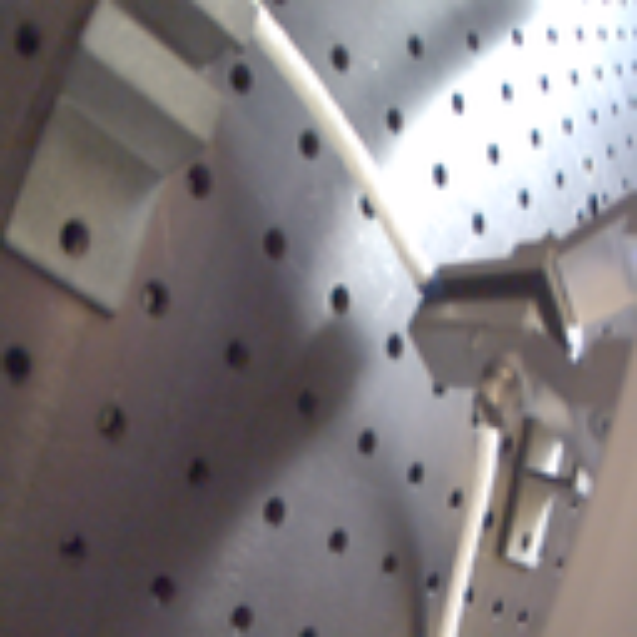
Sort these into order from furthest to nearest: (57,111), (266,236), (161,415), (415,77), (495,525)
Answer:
(495,525), (415,77), (266,236), (161,415), (57,111)

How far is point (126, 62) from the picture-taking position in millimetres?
86

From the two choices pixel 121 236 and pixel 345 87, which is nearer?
pixel 121 236

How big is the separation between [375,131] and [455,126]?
0.134 feet

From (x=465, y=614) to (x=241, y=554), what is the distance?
0.11 meters

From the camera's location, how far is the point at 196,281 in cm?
12.6

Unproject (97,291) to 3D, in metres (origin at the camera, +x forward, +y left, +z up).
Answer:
(0.107, 0.049, 0.005)

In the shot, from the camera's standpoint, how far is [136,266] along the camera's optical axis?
117 millimetres

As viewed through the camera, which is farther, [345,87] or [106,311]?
[345,87]

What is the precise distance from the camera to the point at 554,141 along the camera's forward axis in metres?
0.23

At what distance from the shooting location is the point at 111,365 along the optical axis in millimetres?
113

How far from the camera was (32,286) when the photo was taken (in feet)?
0.34

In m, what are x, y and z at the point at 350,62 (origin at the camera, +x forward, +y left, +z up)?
(0.154, -0.009, 0.060)

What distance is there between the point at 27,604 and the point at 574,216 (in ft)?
0.84

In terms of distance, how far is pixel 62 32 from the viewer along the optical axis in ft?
0.34

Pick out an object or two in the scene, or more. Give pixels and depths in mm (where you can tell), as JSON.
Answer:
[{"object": "cable", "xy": [345, 151]}, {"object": "grey metal fixture", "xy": [106, 146], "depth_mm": 108}]

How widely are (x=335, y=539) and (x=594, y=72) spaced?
24.3cm

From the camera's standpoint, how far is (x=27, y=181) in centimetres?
9.7
